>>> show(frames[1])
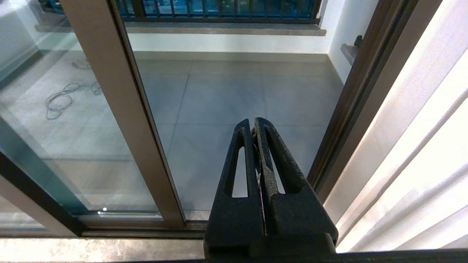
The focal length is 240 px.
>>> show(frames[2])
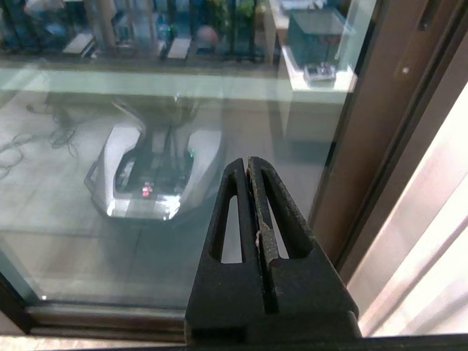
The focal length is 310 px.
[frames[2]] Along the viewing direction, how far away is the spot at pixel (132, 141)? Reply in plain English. Around 66.8 cm.
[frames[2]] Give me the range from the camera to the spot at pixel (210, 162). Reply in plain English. Roughly 68.7 cm.
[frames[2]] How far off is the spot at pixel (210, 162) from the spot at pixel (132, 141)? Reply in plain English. The distance is about 17.0 cm.
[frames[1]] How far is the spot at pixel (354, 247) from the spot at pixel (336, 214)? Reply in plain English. I get 10.3 cm.
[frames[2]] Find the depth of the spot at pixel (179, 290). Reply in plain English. About 109.3 cm.
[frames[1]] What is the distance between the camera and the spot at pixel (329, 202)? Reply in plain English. That's 80.9 cm.
